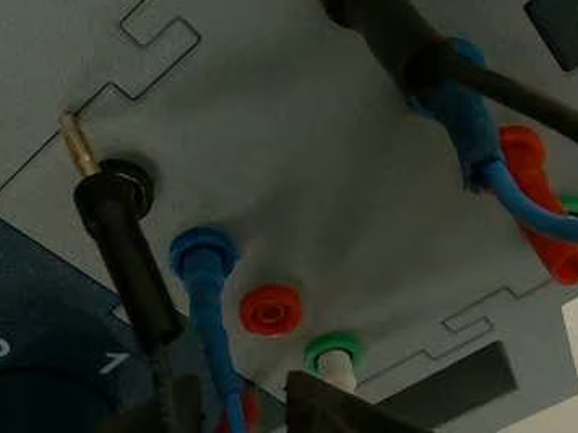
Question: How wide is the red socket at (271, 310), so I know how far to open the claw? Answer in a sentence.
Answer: The red socket at (271, 310) has a width of 14 mm.

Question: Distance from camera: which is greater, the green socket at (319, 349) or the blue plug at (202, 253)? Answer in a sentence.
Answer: Of the green socket at (319, 349) and the blue plug at (202, 253), the one sitting further away is the green socket.

